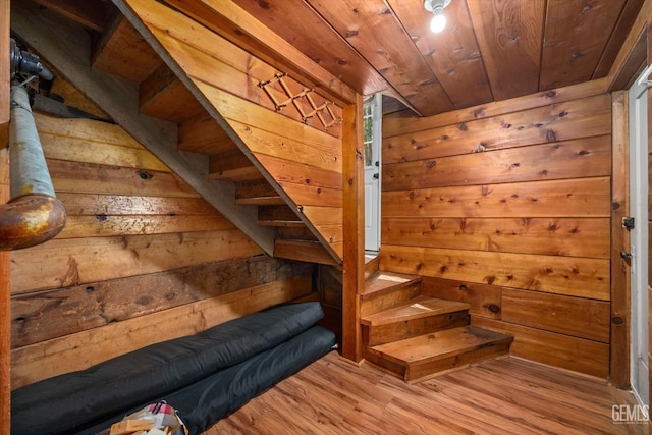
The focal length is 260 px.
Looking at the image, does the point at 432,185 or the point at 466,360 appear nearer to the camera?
the point at 466,360

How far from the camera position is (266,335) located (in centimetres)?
171

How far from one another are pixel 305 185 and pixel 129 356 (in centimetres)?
133

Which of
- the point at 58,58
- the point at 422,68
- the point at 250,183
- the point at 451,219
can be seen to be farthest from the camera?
the point at 451,219

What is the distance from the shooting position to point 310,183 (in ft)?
4.80

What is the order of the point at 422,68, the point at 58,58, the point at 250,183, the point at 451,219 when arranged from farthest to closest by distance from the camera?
the point at 451,219 → the point at 250,183 → the point at 422,68 → the point at 58,58

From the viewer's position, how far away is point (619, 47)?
126 cm

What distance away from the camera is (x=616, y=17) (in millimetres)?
1073

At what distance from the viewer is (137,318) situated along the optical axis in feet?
4.95

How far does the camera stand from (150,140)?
4.76 ft

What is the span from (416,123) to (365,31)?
4.15ft

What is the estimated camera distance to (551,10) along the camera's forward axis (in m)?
1.05

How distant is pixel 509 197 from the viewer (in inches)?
73.0

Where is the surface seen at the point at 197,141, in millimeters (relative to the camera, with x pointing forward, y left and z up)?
(1458, 734, 435)

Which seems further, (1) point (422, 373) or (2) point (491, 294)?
(2) point (491, 294)

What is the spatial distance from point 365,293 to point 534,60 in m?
1.68

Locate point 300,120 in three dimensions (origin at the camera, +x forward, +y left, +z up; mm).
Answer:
(1389, 141, 525)

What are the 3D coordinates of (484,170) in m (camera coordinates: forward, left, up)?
(1.95, -1.20, 0.36)

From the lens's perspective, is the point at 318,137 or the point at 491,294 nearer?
the point at 318,137

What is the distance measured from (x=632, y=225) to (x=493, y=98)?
112 cm

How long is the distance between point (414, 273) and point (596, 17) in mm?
1823

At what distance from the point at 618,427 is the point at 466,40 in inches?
78.7

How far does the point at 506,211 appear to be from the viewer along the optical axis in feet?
6.13
